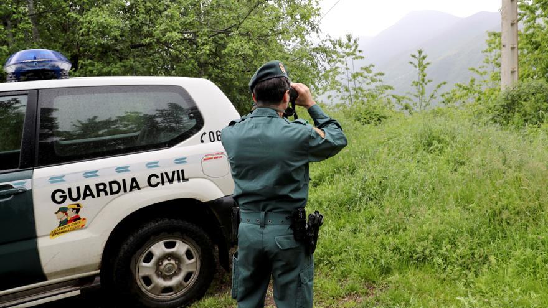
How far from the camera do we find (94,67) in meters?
7.83

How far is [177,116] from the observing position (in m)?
3.22

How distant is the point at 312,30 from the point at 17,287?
11955 mm

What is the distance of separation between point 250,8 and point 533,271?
29.9 ft

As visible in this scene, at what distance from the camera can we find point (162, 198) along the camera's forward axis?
3016 mm

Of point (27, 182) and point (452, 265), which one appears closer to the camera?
point (27, 182)

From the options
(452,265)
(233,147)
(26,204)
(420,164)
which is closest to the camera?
(233,147)

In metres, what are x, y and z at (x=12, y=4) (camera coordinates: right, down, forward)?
(-4.99, -2.86, 7.43)

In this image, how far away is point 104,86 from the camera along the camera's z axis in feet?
10.0

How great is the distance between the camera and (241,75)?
9766 millimetres

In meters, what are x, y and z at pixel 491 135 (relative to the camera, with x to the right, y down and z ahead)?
(3.06, -0.26, 5.46)

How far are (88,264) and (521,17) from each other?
44.6 feet

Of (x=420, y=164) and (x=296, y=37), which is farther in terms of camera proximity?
(x=296, y=37)

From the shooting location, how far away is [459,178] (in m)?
4.45

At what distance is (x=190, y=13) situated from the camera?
8656 mm

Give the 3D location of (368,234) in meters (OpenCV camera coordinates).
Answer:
(0.98, 0.83, 4.02)

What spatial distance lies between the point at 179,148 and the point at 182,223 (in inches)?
23.8

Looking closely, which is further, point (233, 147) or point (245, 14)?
point (245, 14)

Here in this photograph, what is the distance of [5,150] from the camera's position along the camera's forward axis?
2.71 meters

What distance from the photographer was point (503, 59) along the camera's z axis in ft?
27.7

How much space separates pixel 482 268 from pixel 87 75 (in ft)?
25.1

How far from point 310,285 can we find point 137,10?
8.02m

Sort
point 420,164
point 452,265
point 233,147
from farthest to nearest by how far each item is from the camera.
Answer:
point 420,164
point 452,265
point 233,147
